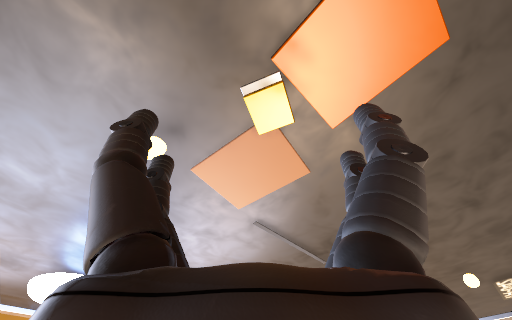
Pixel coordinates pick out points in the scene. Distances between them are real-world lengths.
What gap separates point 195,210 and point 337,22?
34.4 centimetres

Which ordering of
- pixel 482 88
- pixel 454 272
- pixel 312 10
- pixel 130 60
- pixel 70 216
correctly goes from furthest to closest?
pixel 454 272, pixel 70 216, pixel 482 88, pixel 130 60, pixel 312 10

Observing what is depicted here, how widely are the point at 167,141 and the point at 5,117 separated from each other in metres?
0.199

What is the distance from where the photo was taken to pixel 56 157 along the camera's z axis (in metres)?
0.271

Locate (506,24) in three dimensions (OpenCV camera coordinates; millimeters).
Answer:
(257, -139, 188)

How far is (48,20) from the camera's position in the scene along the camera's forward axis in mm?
179

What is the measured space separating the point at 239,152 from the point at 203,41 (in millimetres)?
140

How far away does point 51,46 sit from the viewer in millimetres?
191

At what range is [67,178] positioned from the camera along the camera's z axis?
0.295 metres

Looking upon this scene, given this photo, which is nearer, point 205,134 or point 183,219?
point 205,134

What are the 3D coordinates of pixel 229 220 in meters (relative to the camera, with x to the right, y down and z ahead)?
(-0.053, 0.121, 0.367)

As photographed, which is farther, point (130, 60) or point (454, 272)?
point (454, 272)

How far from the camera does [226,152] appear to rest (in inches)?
10.53

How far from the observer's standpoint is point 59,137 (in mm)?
252

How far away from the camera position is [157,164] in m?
0.132

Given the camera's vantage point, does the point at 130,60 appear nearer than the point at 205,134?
Yes

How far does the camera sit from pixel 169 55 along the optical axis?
0.198 meters

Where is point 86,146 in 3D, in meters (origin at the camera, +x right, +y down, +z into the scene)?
(-0.242, -0.019, 0.262)

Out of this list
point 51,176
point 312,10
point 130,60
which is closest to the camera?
point 312,10

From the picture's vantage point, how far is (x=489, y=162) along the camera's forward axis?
29.3 cm

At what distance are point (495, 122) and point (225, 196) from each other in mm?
406

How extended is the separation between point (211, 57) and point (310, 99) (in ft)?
0.400

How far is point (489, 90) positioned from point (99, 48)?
0.456 m
